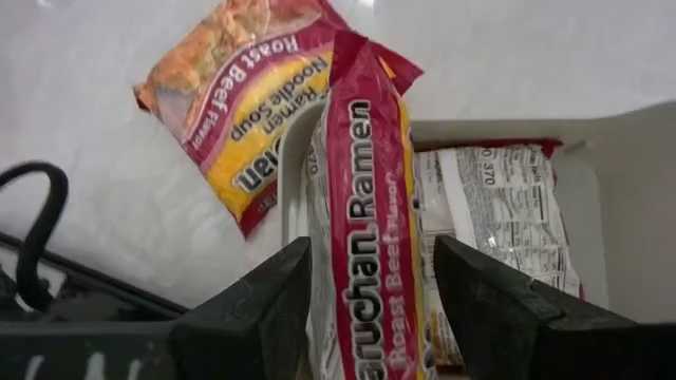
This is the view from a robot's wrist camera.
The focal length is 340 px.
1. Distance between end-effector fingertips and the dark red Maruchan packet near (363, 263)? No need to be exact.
roughly 1 centimetre
